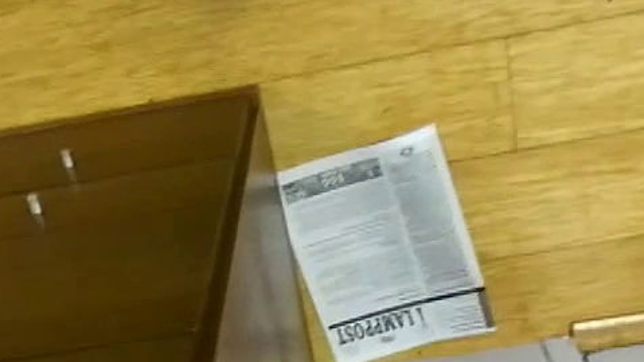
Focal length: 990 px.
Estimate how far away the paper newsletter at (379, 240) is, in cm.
134.1
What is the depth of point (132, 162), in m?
0.968
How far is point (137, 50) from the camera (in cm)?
115.2
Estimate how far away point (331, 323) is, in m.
1.301
